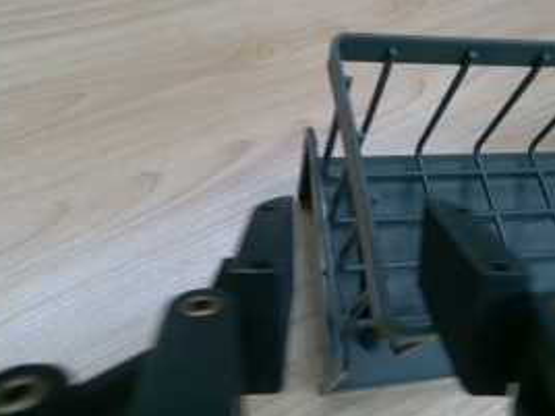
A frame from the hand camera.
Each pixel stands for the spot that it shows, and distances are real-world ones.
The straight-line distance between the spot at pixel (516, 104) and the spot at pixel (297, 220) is 6.4 inches.
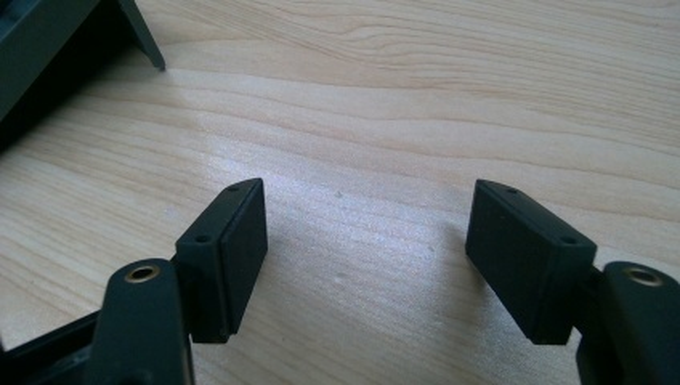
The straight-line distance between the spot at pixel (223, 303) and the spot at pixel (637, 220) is 4.9 inches.
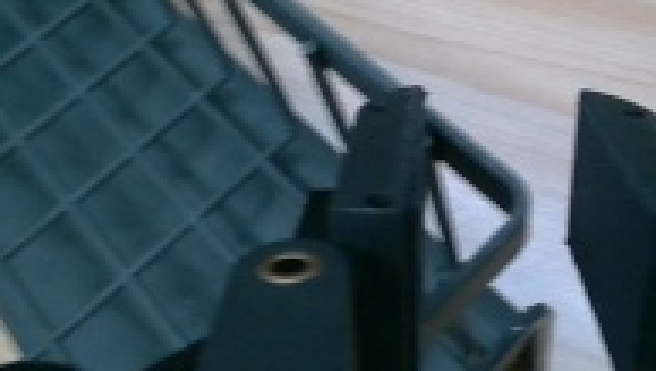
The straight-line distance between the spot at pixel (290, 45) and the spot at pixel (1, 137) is 3.8 inches.
